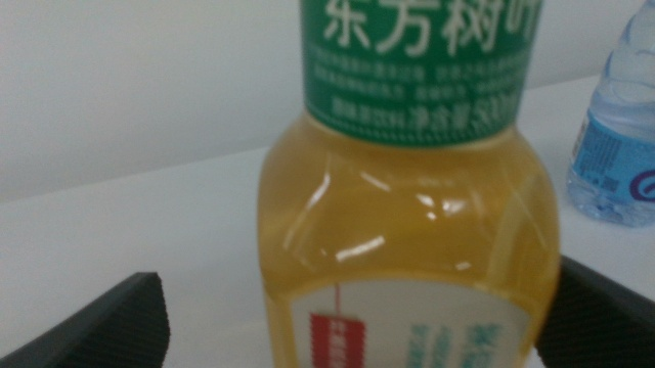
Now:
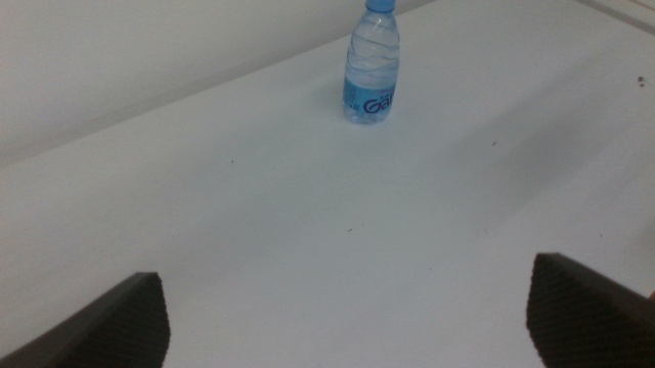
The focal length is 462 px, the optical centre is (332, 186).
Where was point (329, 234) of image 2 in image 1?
out of view
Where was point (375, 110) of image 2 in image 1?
[653, 197]
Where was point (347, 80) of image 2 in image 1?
[598, 128]
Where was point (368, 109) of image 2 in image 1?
[642, 193]
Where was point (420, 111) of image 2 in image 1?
out of view
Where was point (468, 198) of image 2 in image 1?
out of view
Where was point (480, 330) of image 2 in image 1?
out of view
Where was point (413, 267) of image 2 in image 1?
out of view
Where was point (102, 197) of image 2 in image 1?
[76, 301]
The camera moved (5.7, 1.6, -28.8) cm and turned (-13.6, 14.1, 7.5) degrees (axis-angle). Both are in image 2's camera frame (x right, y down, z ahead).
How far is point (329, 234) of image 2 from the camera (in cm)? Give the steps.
Same point in image 1: out of view, so can't triangulate
Depth by eye ≈ 49.4 cm
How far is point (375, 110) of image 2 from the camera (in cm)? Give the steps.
Same point in image 1: (653, 197)
Lens distortion: small
Corrected for the turn = (653, 197) rotated by (13.6, -14.1, -7.5) degrees = (505, 60)
Shift in x = 505 - 375 = 130 px
Pixels from centre = 505 - 332 = 173 px
Depth = (focal length × move right - pixels from centre × move ahead) / shift = (462 × 5.7 - 173 × (-28.8)) / 130 = (2633.4 - (-4982.4)) / 130 = 7615.8 / 130 = 58.6 cm
